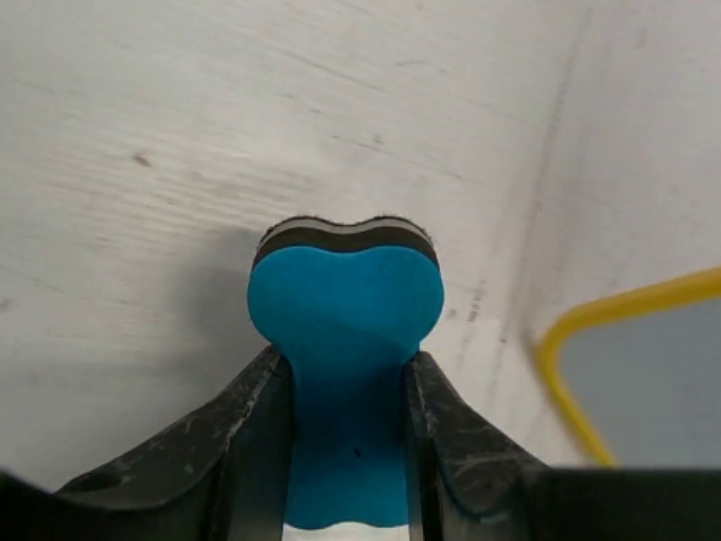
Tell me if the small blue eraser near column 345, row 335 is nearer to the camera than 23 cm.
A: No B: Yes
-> B
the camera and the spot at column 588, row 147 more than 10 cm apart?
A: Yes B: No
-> A
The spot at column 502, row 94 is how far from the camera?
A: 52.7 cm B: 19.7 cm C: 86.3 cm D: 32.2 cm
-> B
